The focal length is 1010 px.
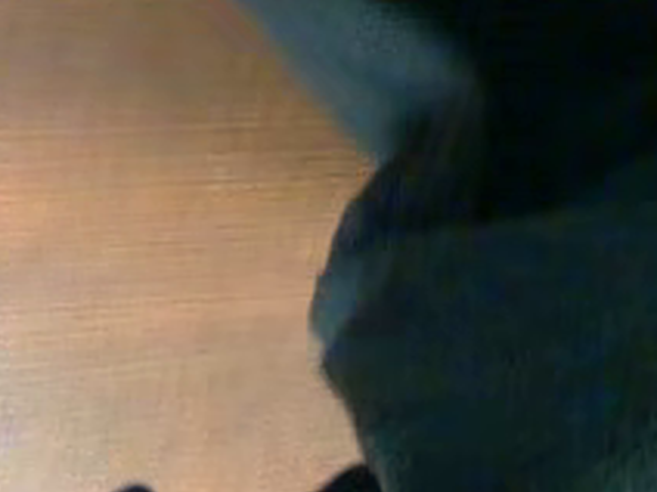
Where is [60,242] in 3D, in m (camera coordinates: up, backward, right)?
(0.000, -0.237, -0.061)

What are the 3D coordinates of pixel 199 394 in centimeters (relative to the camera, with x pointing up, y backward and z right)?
(-3.7, -25.2, -3.2)

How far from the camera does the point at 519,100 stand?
21.6 cm

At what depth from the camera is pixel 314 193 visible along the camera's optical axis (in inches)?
9.35

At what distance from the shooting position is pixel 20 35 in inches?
8.76

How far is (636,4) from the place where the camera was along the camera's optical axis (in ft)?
0.724

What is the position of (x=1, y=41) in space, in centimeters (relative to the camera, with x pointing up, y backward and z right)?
(4.2, -22.3, -6.8)

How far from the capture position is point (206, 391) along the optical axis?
0.252 metres

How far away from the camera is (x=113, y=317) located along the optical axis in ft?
0.800

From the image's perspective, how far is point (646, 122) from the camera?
0.708ft

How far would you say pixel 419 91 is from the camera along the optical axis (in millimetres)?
217

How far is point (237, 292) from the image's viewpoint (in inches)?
9.61
